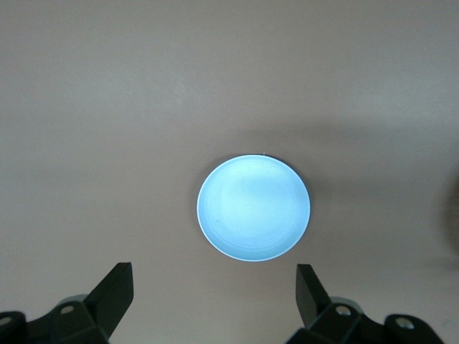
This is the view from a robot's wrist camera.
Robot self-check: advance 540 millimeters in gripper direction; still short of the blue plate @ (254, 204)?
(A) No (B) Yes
(A)
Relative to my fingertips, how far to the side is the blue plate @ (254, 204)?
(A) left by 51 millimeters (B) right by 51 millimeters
(B)
